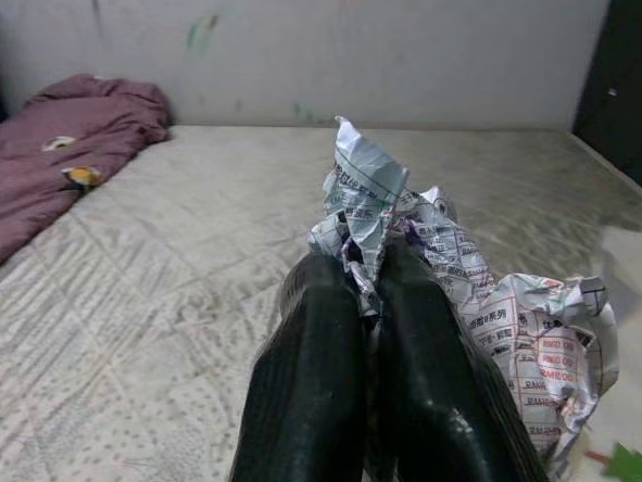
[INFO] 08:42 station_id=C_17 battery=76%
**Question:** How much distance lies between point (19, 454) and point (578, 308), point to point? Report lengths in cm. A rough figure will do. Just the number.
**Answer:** 59

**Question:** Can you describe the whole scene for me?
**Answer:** Two black gripper fingers are holding a crumpled, silvery printed wrapper above a pale patterned surface. A purple padded cloth lies at the left, and a plain grey wall with a few coloured marks is at the back.

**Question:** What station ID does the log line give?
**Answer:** C_17

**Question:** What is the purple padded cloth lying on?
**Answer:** The pale patterned surface

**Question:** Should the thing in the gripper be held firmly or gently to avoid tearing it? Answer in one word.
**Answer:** Gently

